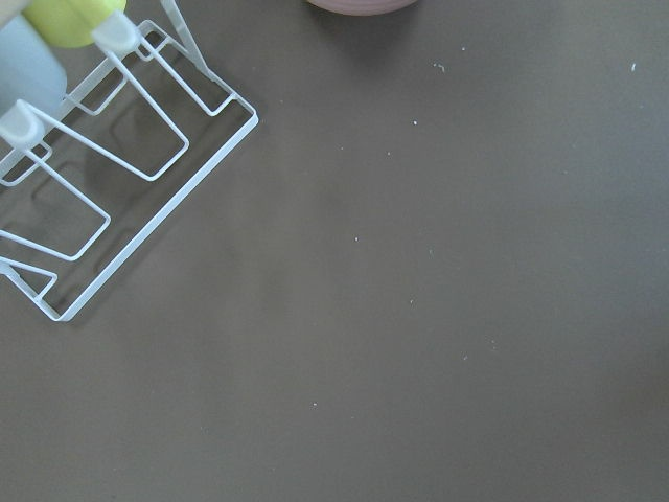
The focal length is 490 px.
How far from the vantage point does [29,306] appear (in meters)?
0.389

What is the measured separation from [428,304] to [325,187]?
0.127m

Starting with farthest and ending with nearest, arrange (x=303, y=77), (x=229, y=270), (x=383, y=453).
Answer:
1. (x=303, y=77)
2. (x=229, y=270)
3. (x=383, y=453)

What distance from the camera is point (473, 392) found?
37.5 centimetres

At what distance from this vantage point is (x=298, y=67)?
422 millimetres

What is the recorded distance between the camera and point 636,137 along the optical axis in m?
0.409

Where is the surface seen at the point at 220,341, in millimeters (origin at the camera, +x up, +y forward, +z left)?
(-69, 383, 91)

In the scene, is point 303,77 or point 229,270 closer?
point 229,270

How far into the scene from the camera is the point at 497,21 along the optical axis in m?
0.428

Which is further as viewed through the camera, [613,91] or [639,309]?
[613,91]

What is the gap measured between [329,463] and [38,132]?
29.1cm

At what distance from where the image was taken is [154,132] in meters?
0.411

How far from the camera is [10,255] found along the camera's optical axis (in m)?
0.396

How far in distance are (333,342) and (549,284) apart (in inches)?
7.00

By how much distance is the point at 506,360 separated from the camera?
37.9 centimetres

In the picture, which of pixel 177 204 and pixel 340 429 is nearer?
pixel 340 429

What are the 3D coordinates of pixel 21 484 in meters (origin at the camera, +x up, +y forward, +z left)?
(-0.175, 0.366, 0.238)

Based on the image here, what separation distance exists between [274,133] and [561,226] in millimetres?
250

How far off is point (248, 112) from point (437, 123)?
0.528 ft

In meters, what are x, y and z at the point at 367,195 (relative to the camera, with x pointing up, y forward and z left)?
(0.049, 0.402, -0.027)

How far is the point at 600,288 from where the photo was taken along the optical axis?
0.387 metres

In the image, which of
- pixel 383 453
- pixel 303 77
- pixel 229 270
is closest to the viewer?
pixel 383 453

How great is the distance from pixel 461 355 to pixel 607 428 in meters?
0.122
